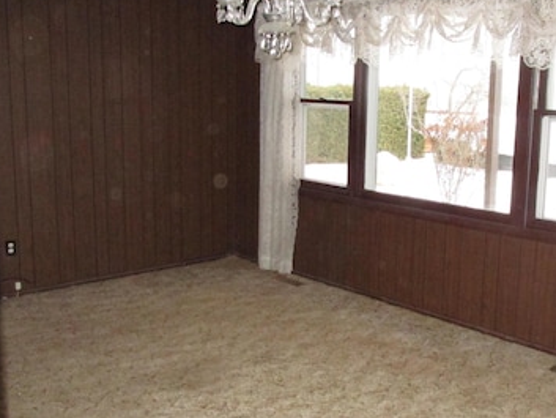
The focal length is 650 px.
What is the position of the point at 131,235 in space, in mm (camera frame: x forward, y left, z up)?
(5542, 1206, -222)

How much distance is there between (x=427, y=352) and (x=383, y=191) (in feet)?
4.56

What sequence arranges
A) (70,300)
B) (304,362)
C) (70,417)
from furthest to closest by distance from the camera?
(70,300) > (304,362) > (70,417)

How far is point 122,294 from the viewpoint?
5.08 meters

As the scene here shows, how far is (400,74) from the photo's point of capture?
4598 mm

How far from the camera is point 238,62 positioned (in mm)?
5870

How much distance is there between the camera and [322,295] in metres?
5.00

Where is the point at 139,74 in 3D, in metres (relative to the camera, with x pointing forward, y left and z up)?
(5.39, 1.11, 1.09)

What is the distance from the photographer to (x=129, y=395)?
3.42 metres

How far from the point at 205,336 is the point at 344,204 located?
1.57 meters

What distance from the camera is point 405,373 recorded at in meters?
3.63

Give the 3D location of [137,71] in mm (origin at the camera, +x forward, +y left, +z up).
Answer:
(5384, 1123, 1110)

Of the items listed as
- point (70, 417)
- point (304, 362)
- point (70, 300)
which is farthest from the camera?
point (70, 300)

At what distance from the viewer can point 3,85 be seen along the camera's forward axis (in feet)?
15.8

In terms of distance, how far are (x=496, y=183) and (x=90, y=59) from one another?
3.19 meters

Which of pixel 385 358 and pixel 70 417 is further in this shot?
pixel 385 358

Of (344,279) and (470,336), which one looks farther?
(344,279)

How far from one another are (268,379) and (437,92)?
2.23 m

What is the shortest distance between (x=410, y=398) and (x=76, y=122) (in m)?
3.31

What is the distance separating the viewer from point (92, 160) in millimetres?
5260

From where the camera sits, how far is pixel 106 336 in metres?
4.24

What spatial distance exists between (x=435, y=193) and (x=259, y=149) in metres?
1.86
